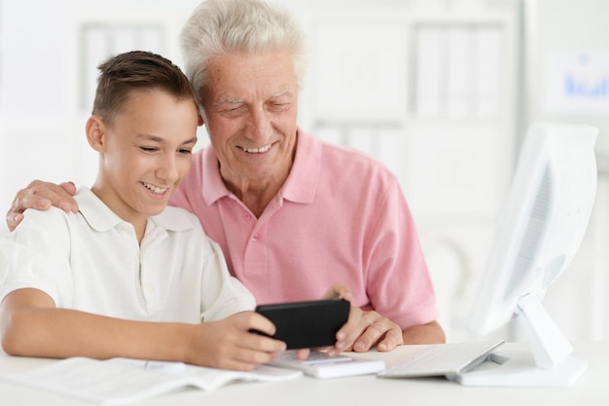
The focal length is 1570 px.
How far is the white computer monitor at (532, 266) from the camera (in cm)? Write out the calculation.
Edge pixels: (538, 124), (520, 386)
Physical span ≈ 27.8 cm
Span in pixels = √((538 - 520)² + (386 - 124)²) = 263 px
Depth = focal length × physical span / span in pixels = 1570 × 27.8 / 263 = 166.0 cm
